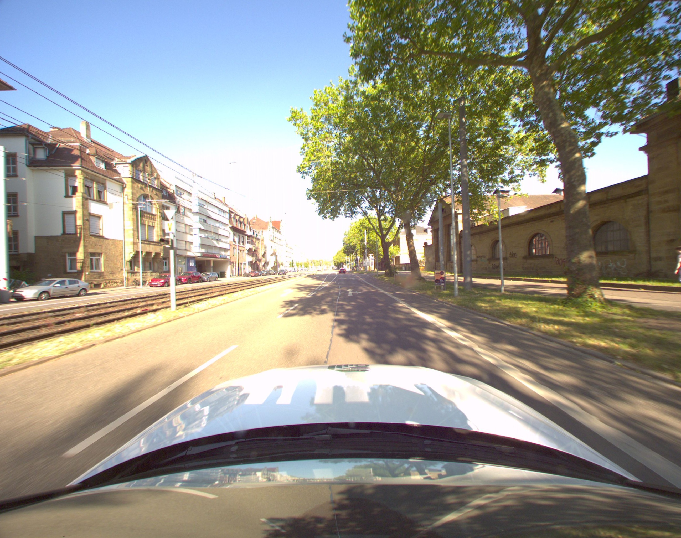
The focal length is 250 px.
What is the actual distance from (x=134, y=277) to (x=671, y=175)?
45.1m

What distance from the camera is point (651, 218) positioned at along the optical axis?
13017 millimetres

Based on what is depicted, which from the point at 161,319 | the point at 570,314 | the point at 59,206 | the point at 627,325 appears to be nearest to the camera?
the point at 627,325

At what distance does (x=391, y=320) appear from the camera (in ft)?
24.2

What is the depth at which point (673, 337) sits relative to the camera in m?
4.54

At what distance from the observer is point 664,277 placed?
1261 cm

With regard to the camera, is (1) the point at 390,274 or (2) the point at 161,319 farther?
(1) the point at 390,274

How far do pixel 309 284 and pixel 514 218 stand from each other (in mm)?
20004

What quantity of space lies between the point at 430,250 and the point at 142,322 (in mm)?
42247

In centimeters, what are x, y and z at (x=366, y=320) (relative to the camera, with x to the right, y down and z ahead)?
(63, 155, 762)

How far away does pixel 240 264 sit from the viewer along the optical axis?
213 feet

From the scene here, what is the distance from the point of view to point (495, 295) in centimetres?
1090

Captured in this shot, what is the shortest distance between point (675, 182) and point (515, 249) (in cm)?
1141

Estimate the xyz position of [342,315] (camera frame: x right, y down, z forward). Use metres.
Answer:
(-0.09, 1.56, 8.43)

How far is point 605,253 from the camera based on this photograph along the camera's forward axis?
1532cm

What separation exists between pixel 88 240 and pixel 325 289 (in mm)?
25059

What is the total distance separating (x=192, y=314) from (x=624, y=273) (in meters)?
21.8

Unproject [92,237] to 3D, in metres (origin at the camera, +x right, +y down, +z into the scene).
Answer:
(-25.35, -2.98, 25.57)

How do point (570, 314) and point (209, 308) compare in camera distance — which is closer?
point (570, 314)

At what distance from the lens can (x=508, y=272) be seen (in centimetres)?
2416

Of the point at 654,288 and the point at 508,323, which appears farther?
the point at 654,288

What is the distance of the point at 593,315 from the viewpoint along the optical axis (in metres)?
6.23

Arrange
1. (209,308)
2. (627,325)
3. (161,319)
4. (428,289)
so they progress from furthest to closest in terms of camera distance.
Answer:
1. (428,289)
2. (209,308)
3. (161,319)
4. (627,325)
